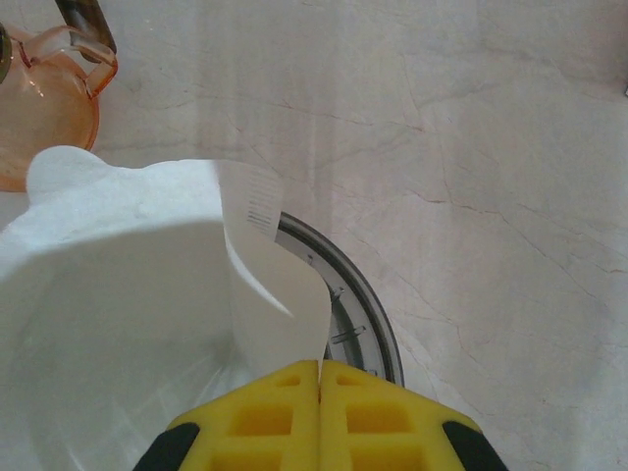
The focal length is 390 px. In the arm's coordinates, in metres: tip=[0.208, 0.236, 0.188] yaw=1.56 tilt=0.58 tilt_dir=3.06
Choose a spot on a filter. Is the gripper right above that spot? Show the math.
Filter: at (129, 294)
Where the gripper would land: (302, 317)
Error right in the picture ≈ -0.053 m
Error up in the picture ≈ 0.021 m
Picture right, in the arm's axes = (cos(yaw), sin(yaw)) = (cos(1.56), sin(1.56)) = (0.011, 1.000)
Picture up, in the arm's axes = (-sin(yaw), cos(yaw)) = (-1.000, 0.011)
Move = error right * picture right + error up * picture up = -0.053 * (0.011, 1.000) + 0.021 * (-1.000, 0.011) = (-0.022, -0.053) m
Target = tip + move = (0.208, 0.236) + (-0.022, -0.053) = (0.186, 0.183) m
Length of the move = sqrt((-0.022)^2 + (-0.053)^2) = 0.057 m
Lined up (within 0.02 m)? 0.057 >= 0.02, so no
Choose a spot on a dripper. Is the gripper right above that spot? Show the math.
Dripper: at (358, 304)
Where the gripper would land: (302, 317)
Error right in the picture ≈ 0.012 m
Error up in the picture ≈ 0.018 m
Picture right, in the arm's axes = (cos(yaw), sin(yaw)) = (cos(1.56), sin(1.56)) = (0.011, 1.000)
Picture up, in the arm's axes = (-sin(yaw), cos(yaw)) = (-1.000, 0.011)
Move = error right * picture right + error up * picture up = 0.012 * (0.011, 1.000) + 0.018 * (-1.000, 0.011) = (-0.018, 0.012) m
Target = tip + move = (0.208, 0.236) + (-0.018, 0.012) = (0.190, 0.248) m
Length of the move = sqrt((-0.018)^2 + 0.012^2) = 0.022 m
Lined up (within 0.02 m)? 0.022 >= 0.02, so no
